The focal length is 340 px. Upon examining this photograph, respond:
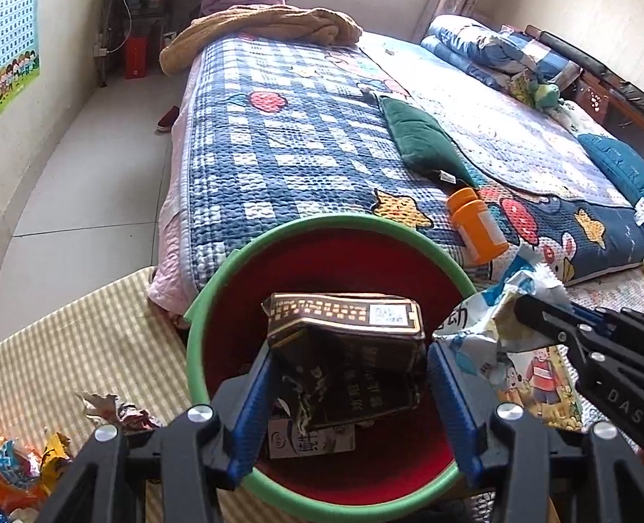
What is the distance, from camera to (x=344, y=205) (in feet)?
1.421

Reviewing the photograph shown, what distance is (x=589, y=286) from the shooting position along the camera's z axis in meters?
0.632

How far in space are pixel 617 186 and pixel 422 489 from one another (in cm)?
150.7

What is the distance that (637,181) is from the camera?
90.7 cm

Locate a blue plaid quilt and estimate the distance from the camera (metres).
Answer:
[303, 136], 0.554 metres

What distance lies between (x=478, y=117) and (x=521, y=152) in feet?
0.662

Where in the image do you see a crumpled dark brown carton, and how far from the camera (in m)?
(353, 352), 0.108 m

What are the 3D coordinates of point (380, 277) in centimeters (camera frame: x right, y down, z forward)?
(5.9, 1.7, 33.8)

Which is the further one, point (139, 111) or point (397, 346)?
point (139, 111)

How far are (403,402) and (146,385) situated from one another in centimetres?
27.2

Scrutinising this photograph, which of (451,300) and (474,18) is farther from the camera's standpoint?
(474,18)

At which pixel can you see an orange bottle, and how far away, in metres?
(478, 229), 0.452 metres

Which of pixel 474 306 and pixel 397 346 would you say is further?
pixel 474 306

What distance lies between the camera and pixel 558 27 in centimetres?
157.7

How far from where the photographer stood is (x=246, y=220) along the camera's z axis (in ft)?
1.218

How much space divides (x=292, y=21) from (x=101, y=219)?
0.969 meters

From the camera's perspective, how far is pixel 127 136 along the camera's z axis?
128.2cm

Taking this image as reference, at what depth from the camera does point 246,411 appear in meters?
0.083

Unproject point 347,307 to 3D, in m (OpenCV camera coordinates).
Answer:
(0.009, 0.016, 0.115)

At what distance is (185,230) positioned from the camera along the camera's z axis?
1.184 feet

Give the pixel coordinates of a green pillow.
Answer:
[419,136]
